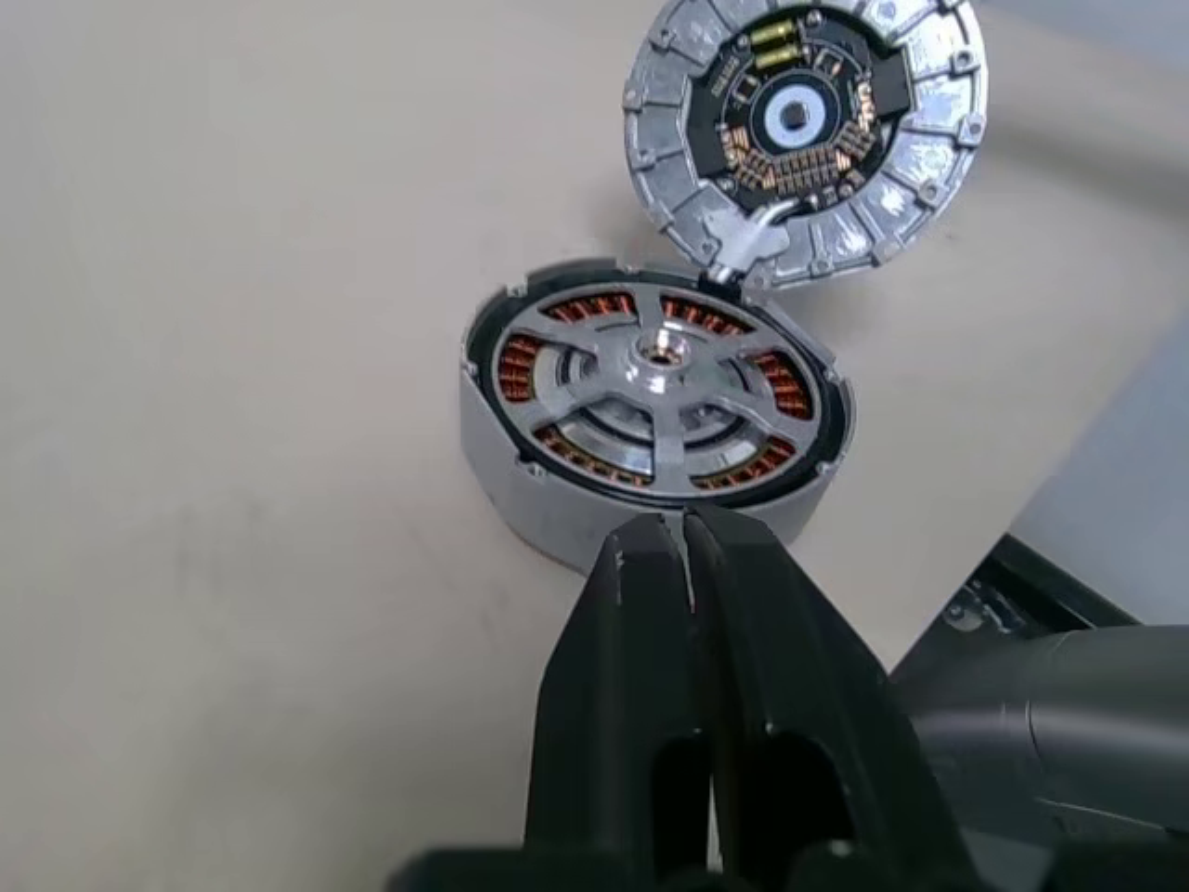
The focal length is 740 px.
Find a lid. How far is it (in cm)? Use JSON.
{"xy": [803, 134], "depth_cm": 17.8}
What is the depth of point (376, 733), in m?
0.132
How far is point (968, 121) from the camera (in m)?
0.168
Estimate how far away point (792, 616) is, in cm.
7.2
